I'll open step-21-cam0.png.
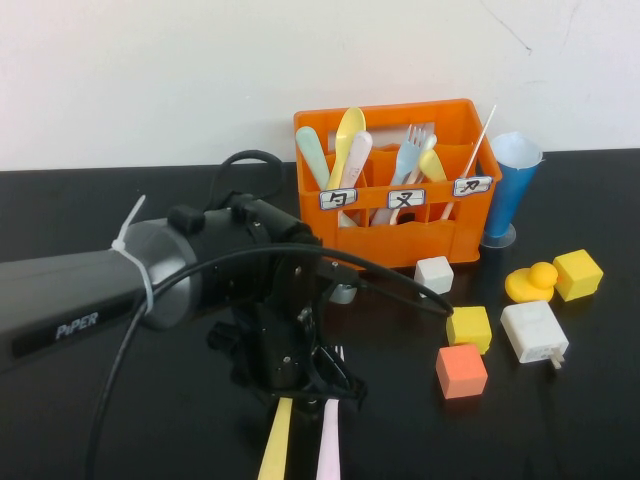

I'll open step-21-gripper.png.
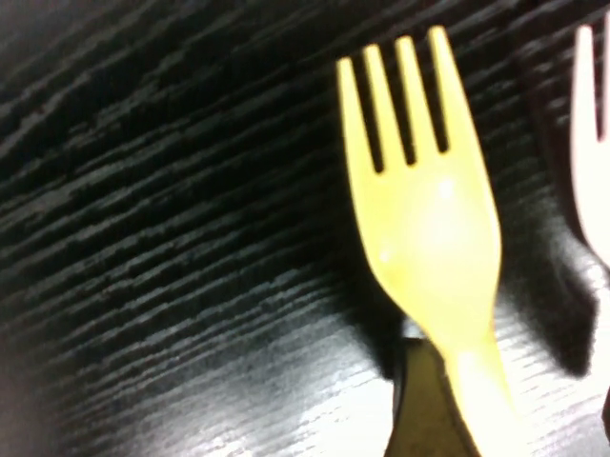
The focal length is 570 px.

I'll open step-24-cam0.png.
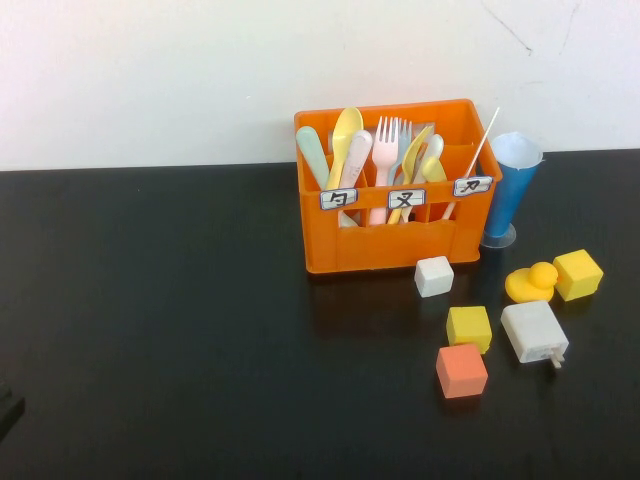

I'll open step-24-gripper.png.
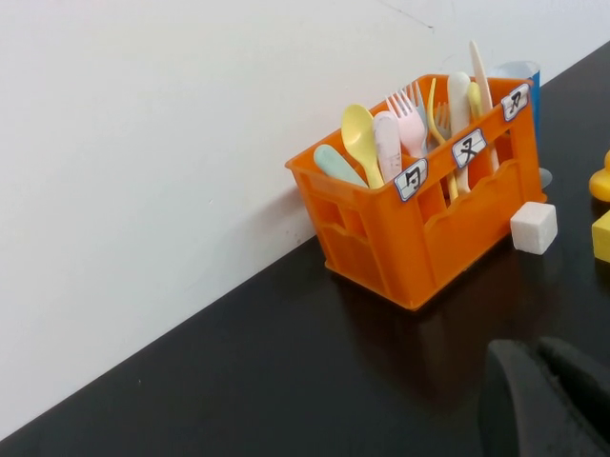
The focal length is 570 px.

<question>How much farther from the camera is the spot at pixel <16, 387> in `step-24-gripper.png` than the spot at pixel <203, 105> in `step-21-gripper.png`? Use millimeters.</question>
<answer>451 millimetres.</answer>
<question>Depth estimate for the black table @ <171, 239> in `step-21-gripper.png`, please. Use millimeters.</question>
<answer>About 124 millimetres.</answer>
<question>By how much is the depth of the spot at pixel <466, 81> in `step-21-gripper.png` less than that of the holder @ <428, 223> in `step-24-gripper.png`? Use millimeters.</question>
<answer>386 millimetres.</answer>
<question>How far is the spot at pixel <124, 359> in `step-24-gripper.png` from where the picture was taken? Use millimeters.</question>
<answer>About 617 millimetres.</answer>
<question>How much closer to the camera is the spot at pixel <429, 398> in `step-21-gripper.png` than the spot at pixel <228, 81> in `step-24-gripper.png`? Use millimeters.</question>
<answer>504 millimetres.</answer>
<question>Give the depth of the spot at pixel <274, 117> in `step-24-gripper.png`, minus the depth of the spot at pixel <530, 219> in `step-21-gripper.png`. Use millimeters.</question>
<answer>504 millimetres.</answer>
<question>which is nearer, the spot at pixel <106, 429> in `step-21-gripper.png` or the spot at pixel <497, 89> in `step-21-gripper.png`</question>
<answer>The spot at pixel <497, 89> in `step-21-gripper.png`.</answer>
